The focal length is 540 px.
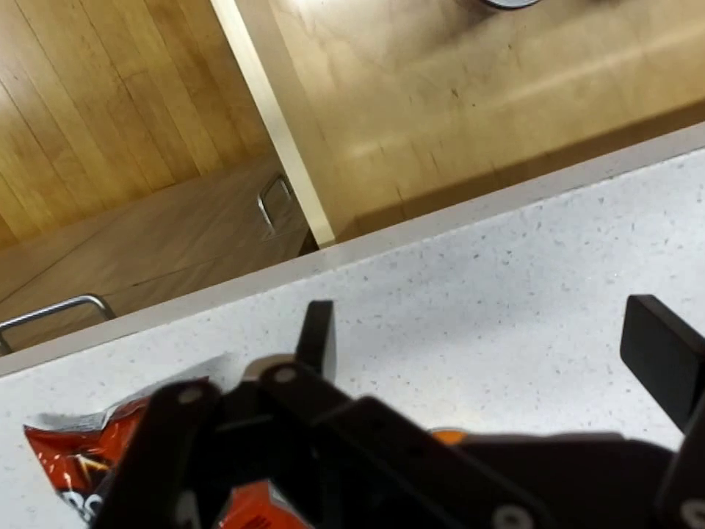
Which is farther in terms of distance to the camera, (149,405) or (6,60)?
(6,60)

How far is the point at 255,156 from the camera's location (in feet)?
3.635

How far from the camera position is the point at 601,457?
91 millimetres

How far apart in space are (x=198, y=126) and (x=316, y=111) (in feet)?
2.587

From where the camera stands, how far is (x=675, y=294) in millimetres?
275

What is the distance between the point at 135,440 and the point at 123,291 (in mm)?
455

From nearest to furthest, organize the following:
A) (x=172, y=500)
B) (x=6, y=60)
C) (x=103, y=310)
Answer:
(x=172, y=500)
(x=103, y=310)
(x=6, y=60)

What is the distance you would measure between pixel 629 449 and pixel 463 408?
229mm

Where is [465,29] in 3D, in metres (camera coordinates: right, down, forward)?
(0.079, -0.163, 0.371)

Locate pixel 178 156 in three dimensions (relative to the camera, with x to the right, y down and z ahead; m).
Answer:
(-0.364, -0.227, 1.147)

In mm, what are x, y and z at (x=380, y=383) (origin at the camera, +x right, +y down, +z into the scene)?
(16, 68, 307)

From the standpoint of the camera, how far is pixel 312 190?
0.341 meters

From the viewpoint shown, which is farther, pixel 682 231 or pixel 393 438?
pixel 682 231

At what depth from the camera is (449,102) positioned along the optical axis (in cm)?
39.2

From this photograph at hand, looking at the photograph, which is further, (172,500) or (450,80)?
(450,80)

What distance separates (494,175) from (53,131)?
3.526ft

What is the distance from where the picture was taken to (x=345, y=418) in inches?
3.69

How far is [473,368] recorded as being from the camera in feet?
0.989

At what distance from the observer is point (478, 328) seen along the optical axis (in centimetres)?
28.9

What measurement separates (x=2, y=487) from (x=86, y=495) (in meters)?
0.112

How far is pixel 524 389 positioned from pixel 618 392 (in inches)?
2.15

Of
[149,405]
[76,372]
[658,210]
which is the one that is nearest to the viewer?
[149,405]

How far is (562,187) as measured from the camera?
263 millimetres
